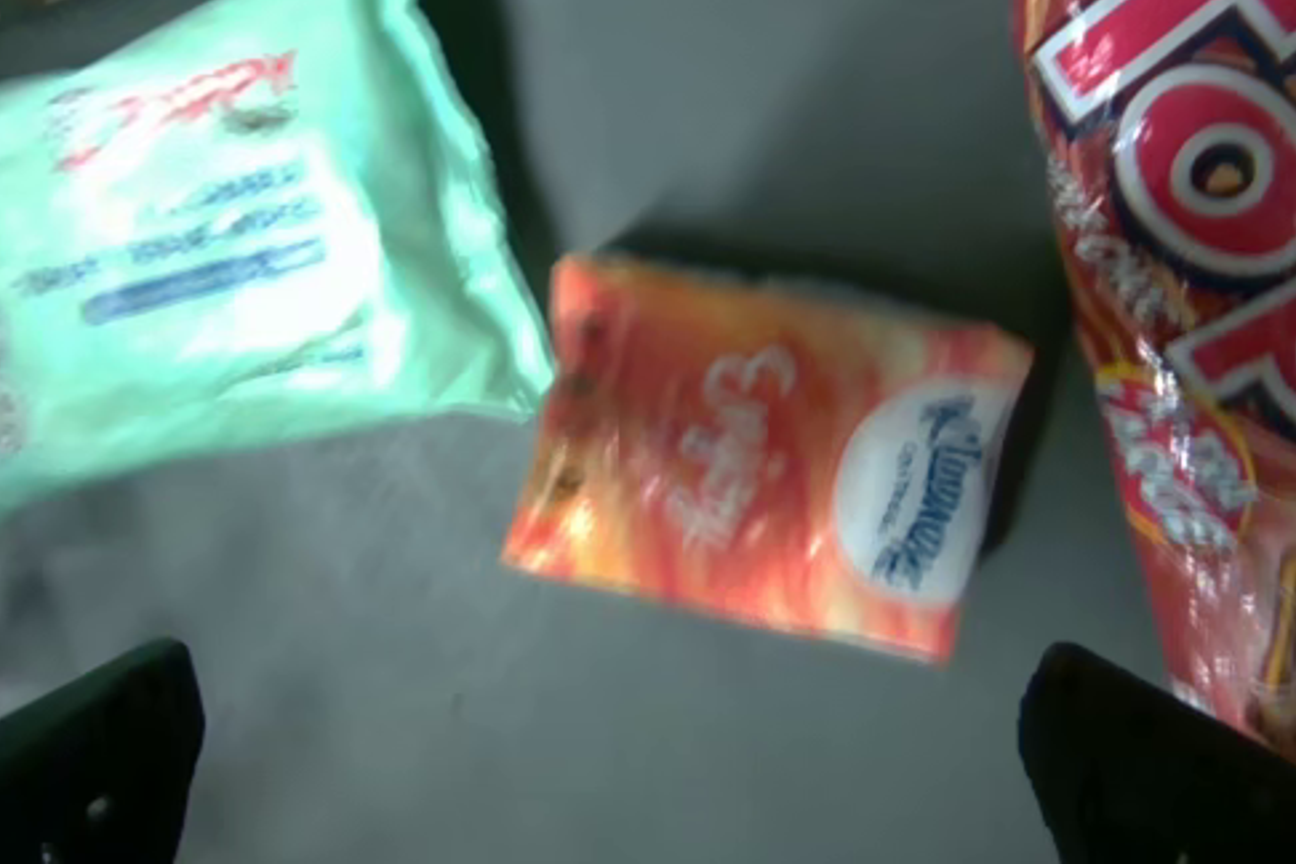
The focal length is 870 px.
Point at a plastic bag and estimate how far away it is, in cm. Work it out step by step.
Position in the image: (761, 481)
Edges: (546, 407), (987, 500)
Size in pixels = sqrt((987 - 546)^2 + (500 - 407)^2) = 451 px
Physical size: about 7.1 cm
Depth = focal length * physical size / size in pixels = 870 * 7.1 / 451 = 13.7 cm
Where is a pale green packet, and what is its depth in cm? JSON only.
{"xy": [166, 241], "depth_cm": 15.0}
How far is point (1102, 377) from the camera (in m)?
0.142
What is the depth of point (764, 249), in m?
0.147
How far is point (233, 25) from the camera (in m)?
0.140
